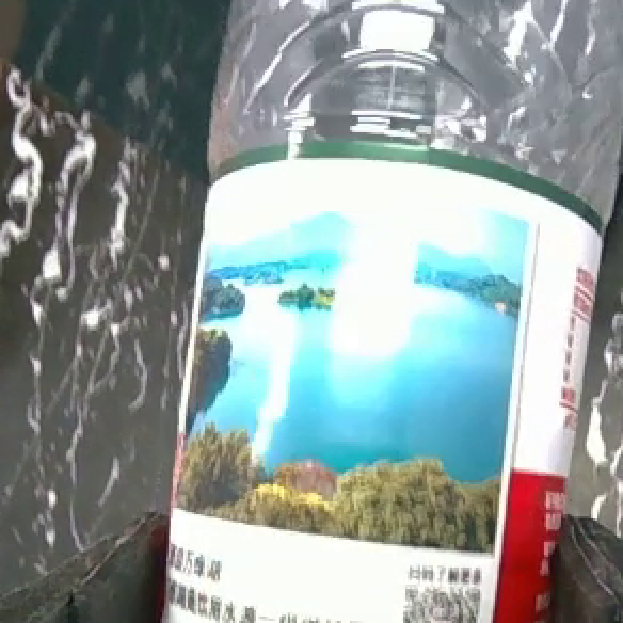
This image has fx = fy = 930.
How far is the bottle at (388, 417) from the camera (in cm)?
13.2
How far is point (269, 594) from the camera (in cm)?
11.7
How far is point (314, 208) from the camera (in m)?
0.122
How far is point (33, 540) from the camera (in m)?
0.539
